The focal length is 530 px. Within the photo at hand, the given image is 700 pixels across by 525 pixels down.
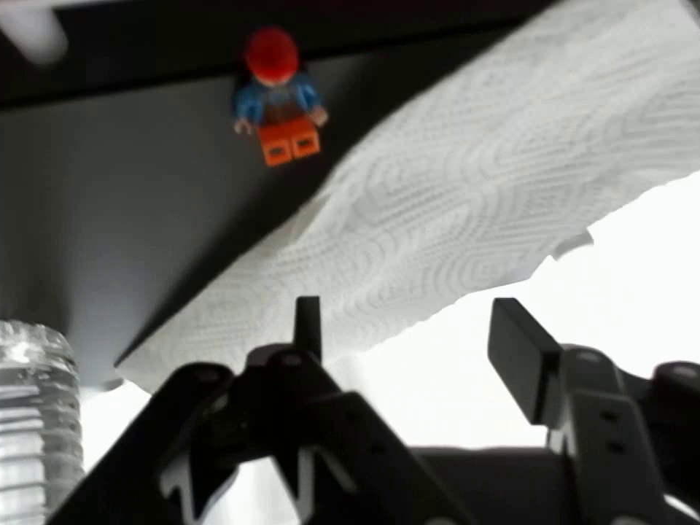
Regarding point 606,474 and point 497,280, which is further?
point 497,280

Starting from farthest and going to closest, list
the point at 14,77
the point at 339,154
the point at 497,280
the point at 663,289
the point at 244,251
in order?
1. the point at 663,289
2. the point at 497,280
3. the point at 244,251
4. the point at 339,154
5. the point at 14,77

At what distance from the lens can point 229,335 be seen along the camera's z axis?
0.256 m

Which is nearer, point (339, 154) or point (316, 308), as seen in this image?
point (316, 308)

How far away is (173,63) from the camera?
139 millimetres

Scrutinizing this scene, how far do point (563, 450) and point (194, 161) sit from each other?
131 millimetres

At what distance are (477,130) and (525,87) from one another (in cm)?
2.0

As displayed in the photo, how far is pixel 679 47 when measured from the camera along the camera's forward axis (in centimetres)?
16.5

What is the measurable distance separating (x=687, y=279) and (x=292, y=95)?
533 mm

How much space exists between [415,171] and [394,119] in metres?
0.039

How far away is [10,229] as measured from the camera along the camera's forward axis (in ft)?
0.567

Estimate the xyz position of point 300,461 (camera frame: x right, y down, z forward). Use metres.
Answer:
(-0.010, 0.039, 0.105)

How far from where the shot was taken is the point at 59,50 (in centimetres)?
13.2

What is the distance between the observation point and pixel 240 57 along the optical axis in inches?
5.59

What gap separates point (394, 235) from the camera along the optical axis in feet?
0.724

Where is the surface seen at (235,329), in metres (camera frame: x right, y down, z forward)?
(-0.055, 0.032, 0.252)

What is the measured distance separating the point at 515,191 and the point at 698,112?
6.7cm

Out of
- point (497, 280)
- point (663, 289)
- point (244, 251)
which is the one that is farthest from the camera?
point (663, 289)

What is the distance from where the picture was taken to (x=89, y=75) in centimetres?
13.7

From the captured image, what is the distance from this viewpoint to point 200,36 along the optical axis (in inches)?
5.35

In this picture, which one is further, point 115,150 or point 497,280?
point 497,280

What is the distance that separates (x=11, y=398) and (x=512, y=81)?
0.688 ft

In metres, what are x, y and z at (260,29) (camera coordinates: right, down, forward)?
(-0.023, -0.060, 0.136)
